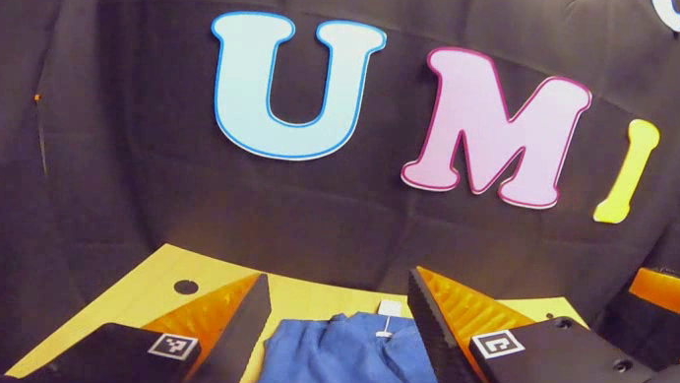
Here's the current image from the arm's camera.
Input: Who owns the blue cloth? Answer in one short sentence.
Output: The photo doesn't show who owns it.
Input: Which of the spot at x=436, y=242 and the folded garment seen at x=347, y=378 is at the front, depth-wise?
Output: folded garment seen at x=347, y=378
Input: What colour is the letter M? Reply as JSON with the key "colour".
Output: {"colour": "pink"}
Input: Find the depth of the spot at x=541, y=328. [m] A rough figure will do. Leave out the unit.
Output: 0.07
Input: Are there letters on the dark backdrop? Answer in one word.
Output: Yes
Input: If I'm looking through this camera, how far away is the spot at x=161, y=254, in m? A rough figure will do. Leave out the unit.
Output: 0.74
Input: Depth order question: does the spot at x=529, y=304 come after the spot at x=202, y=81 going away from the camera?
Output: Yes
